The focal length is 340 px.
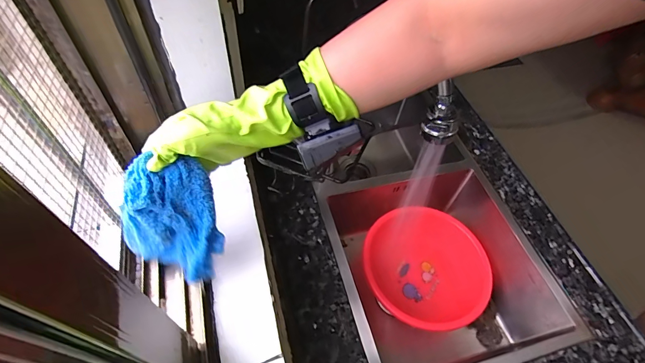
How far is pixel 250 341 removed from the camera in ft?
1.378

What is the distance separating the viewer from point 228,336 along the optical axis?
42.1cm

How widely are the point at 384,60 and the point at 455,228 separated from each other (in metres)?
0.617

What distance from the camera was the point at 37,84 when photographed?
1.116ft

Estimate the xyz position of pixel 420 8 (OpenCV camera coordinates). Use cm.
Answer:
(8.5, -15.0, 29.6)

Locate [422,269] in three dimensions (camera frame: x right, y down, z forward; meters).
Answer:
(0.249, 0.220, 0.857)

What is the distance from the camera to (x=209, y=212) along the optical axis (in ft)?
1.252

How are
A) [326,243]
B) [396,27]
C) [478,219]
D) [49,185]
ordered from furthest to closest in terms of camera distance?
[478,219]
[326,243]
[49,185]
[396,27]

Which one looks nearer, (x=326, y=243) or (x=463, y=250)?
(x=326, y=243)

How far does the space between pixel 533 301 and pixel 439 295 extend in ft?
0.873

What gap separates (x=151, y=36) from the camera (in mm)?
400

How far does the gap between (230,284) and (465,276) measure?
57.7 centimetres

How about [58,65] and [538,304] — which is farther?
[538,304]

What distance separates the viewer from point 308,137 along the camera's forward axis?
1.192ft

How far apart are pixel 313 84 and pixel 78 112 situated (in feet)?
0.993

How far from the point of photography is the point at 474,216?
95.3 cm

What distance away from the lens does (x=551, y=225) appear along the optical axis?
0.730m

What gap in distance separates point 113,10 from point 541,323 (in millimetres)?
1039

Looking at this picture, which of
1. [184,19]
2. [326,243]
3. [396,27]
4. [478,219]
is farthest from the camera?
[478,219]

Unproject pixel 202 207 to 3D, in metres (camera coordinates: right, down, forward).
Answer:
(-0.131, 0.028, 0.376)

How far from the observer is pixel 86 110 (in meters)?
0.448

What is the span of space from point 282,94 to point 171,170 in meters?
0.137

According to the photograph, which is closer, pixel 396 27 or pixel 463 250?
pixel 396 27
